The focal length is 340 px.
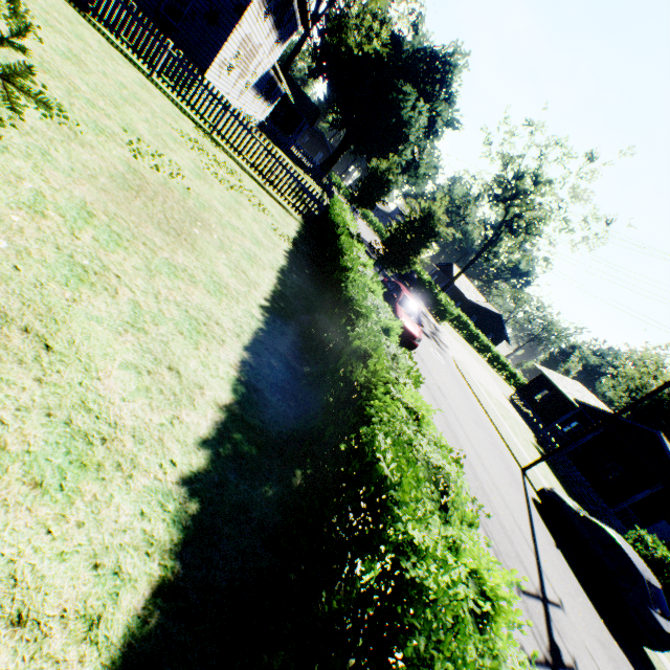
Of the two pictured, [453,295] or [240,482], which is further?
[453,295]

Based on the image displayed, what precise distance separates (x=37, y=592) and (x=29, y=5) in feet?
47.9

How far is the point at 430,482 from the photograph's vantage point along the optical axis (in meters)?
3.30

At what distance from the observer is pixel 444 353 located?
23.2m

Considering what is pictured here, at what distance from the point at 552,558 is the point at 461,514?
32.8 feet

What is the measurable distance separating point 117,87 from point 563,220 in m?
41.0

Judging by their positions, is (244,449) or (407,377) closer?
(244,449)

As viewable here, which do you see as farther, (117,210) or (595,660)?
(595,660)

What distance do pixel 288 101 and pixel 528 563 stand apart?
47.0 meters

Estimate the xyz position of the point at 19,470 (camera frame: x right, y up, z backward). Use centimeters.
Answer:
(-227, -97, -241)

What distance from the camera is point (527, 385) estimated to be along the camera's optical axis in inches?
1521

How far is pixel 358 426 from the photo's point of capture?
143 inches

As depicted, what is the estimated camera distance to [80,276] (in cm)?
404

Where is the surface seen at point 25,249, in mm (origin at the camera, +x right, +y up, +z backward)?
(-3445, 950, -3730)

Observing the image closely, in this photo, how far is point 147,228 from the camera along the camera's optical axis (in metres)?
5.89

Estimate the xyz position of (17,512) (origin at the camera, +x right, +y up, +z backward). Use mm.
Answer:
(-2134, -1192, -2250)

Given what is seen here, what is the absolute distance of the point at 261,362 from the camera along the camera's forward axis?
5652 mm

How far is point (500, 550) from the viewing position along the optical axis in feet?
25.1

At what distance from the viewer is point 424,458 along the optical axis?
3533 mm

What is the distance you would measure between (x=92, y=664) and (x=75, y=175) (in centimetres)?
630

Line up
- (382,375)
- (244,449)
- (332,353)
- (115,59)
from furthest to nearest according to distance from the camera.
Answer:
(115,59)
(332,353)
(382,375)
(244,449)

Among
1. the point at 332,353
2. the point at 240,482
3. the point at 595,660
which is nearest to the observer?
the point at 240,482

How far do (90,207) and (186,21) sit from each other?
18.5 metres
